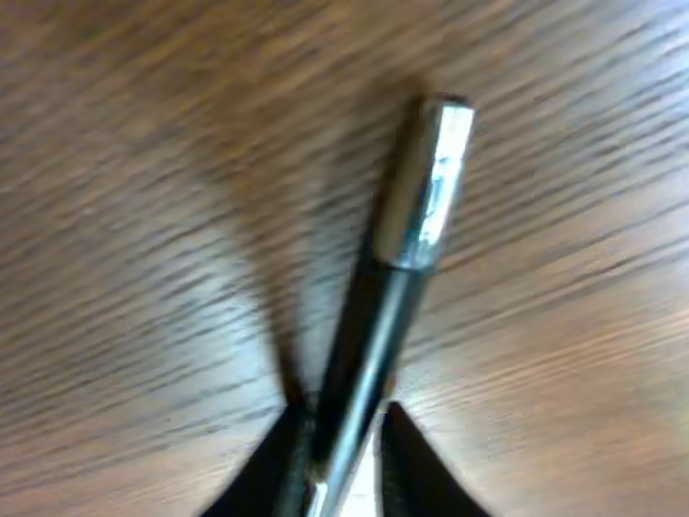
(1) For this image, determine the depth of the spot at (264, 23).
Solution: around 4.6cm
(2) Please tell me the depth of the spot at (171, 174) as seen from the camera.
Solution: around 5.7cm
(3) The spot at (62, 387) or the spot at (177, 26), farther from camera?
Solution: the spot at (62, 387)
